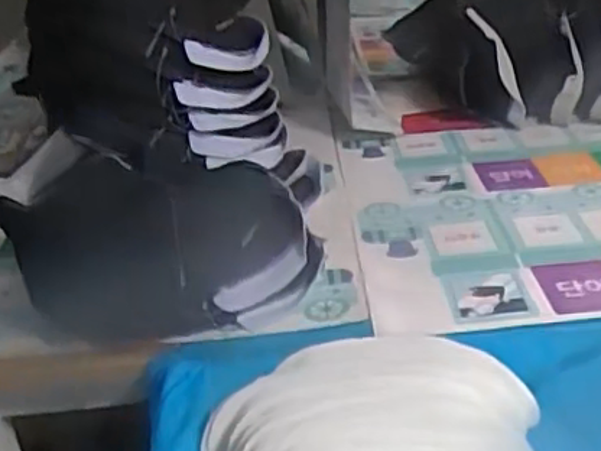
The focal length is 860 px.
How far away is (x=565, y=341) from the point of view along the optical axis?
725 mm

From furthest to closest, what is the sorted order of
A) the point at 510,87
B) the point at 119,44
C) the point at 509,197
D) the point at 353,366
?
the point at 510,87, the point at 509,197, the point at 119,44, the point at 353,366

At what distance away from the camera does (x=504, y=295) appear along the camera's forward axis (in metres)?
0.777

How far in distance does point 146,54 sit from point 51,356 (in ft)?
0.966

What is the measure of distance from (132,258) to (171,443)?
171mm

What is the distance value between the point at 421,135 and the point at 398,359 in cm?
54.3

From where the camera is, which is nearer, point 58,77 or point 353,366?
point 353,366

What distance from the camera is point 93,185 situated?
697 mm

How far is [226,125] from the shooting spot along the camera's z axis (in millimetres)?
897

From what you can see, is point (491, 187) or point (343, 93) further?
point (343, 93)

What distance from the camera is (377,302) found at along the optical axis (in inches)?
31.90

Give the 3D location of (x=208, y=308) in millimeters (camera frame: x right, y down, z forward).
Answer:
(-80, 72, 748)

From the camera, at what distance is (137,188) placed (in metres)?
0.698

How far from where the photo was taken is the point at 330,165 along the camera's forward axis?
1059 millimetres

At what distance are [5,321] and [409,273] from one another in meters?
0.387

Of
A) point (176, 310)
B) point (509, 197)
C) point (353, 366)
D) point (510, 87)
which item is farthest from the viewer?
point (510, 87)

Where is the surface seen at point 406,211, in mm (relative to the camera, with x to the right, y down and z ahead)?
(119, -15, 957)

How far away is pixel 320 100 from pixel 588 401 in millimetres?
677

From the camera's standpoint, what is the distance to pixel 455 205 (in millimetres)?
946

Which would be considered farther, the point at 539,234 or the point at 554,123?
the point at 554,123

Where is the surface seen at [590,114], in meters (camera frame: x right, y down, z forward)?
(0.394, -0.150, 1.150)

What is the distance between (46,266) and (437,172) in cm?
48.9

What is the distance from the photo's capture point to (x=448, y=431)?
0.559 meters
